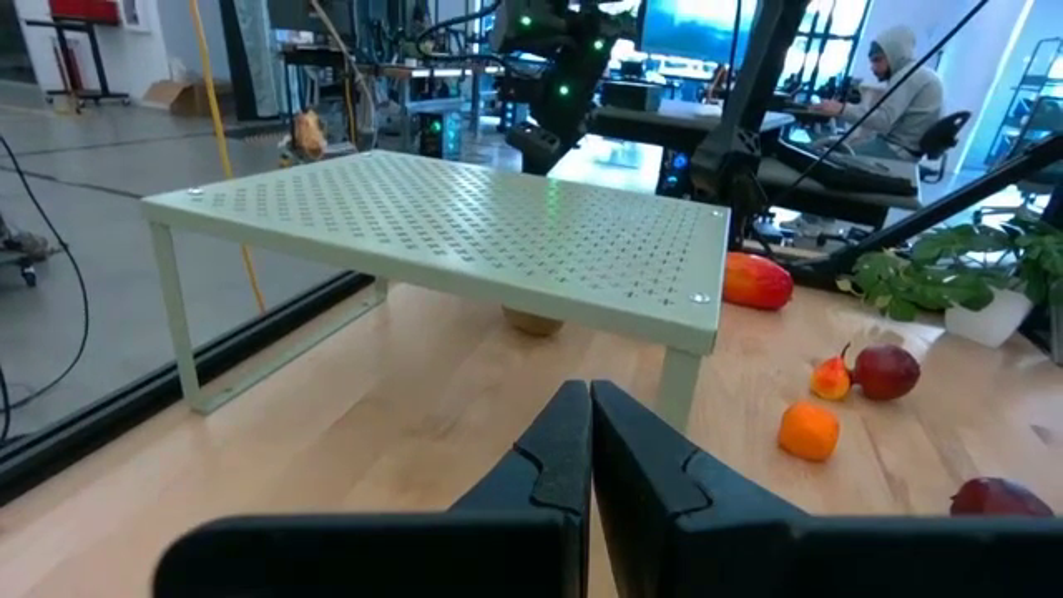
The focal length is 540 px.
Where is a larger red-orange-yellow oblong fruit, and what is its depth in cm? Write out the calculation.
Location: (758, 283)
Edges: (754, 308), (762, 258)
Size in pixels = √((762 - 754)² + (308 - 258)²) = 51 px
Actual size ≈ 5.7 cm
Depth = focal length · actual size / size in pixels = 540 · 5.7 / 51 = 60.4 cm
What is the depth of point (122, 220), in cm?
307.9
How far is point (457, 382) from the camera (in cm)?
43.3
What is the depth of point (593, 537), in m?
0.302
